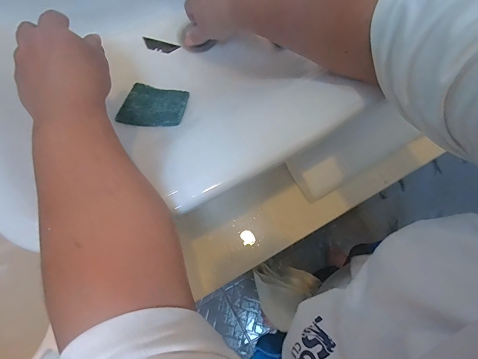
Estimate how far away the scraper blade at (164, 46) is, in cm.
45.5
